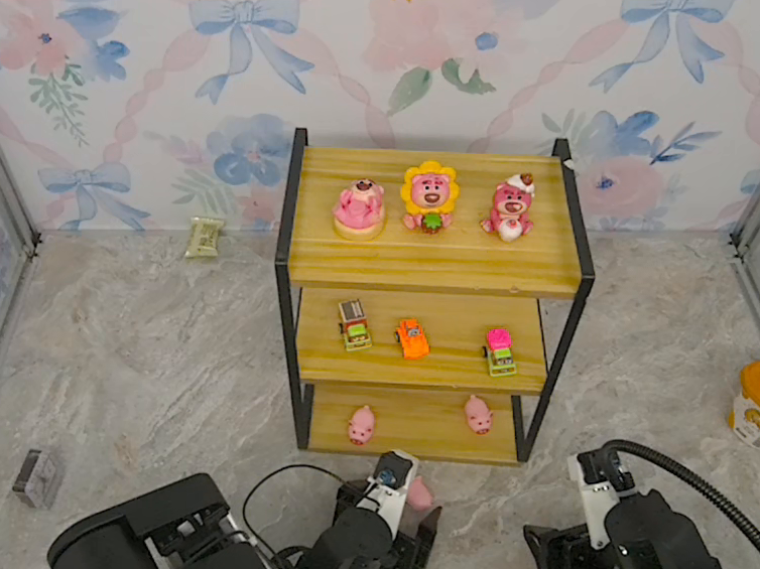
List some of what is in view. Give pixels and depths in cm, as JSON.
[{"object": "pink bear figure lying", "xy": [510, 208], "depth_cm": 71.6}, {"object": "green truck with box", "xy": [352, 315], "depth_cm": 85.5}, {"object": "green truck pink load", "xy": [500, 349], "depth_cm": 83.7}, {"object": "pink bear on round base", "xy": [362, 212], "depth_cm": 72.8}, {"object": "sunflower pink bear toy", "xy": [429, 190], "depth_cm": 72.2}, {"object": "pink pig on shelf", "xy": [479, 419], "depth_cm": 97.6}]
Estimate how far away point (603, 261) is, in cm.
119.5
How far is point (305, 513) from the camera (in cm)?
93.3
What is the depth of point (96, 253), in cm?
121.4
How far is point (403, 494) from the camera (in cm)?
79.9
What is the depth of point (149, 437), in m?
1.000
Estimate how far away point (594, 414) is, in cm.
102.0
